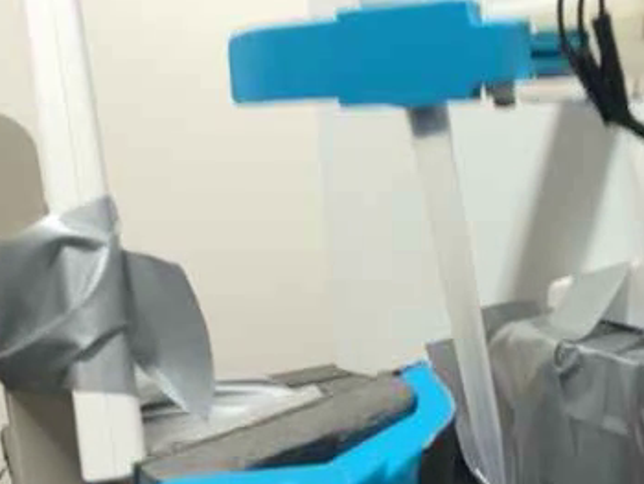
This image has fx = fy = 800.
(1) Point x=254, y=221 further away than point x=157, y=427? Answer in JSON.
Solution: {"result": true}
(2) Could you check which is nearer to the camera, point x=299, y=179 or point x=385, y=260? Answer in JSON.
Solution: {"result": "point x=385, y=260"}
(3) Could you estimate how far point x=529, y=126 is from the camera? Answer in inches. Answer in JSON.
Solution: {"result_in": 18.7}
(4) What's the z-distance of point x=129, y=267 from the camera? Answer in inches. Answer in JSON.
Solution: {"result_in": 10.6}
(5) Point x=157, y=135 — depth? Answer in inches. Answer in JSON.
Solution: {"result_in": 42.2}
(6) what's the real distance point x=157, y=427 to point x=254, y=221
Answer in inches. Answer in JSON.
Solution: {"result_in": 32.7}
